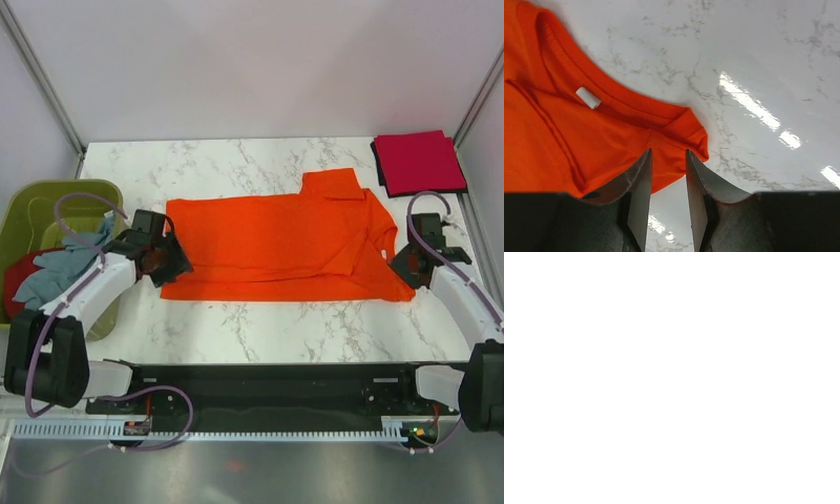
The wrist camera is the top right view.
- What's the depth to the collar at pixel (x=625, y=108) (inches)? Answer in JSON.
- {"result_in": 8.6}
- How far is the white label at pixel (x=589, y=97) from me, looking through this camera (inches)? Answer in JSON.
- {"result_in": 8.5}
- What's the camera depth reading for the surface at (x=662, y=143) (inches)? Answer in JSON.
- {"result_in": 8.6}
